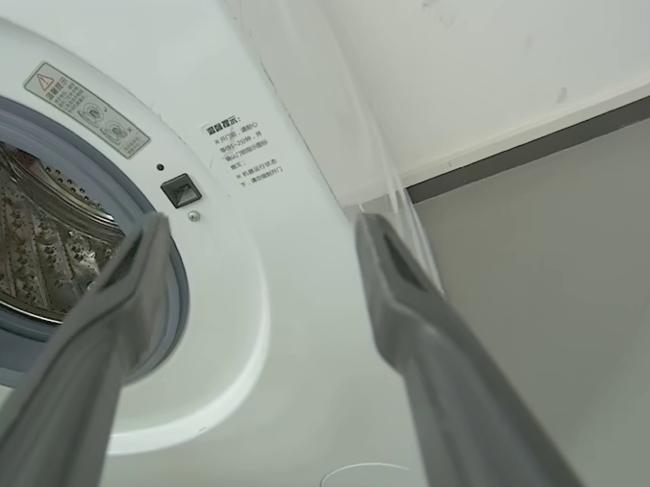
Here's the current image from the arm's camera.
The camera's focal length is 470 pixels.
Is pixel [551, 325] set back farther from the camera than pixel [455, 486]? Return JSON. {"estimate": true}
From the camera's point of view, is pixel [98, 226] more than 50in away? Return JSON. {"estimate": false}
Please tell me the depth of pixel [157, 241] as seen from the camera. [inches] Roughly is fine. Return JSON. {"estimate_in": 4}
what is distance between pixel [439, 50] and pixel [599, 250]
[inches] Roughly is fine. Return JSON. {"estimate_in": 16}
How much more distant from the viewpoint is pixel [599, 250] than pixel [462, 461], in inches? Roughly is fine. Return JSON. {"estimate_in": 27}
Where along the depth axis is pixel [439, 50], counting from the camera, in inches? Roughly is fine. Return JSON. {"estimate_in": 33}
